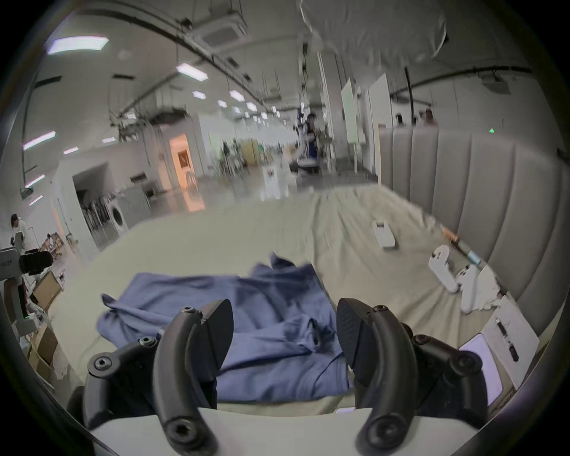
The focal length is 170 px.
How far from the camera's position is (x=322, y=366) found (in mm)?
204

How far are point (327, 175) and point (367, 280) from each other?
3535 mm

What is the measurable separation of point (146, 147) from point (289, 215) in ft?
27.324

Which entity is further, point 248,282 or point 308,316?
point 248,282

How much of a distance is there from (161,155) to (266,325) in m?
8.591

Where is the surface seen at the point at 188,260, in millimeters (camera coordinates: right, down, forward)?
(-339, 114, 525)

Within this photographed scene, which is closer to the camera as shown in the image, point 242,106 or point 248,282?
point 248,282

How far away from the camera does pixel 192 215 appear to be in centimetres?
95.8

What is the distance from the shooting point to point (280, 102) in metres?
5.970

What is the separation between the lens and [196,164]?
20.859 ft

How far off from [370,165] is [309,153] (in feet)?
4.968

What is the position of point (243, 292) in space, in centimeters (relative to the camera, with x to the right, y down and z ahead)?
(-9.1, 14.0, 34.2)

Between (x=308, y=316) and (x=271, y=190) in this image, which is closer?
(x=308, y=316)

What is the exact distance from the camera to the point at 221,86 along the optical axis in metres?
5.231

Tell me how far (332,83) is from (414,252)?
6.292 m

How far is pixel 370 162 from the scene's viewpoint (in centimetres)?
312.7

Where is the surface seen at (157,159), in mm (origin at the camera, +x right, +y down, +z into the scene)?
(-5676, -3029, 5666)

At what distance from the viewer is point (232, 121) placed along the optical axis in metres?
6.079

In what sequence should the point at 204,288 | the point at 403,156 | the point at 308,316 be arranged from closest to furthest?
the point at 308,316 < the point at 204,288 < the point at 403,156

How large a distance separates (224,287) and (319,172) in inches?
153.64

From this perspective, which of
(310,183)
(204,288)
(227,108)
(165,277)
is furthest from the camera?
(227,108)

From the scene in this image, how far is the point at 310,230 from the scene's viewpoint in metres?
0.584

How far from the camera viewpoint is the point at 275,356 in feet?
0.732
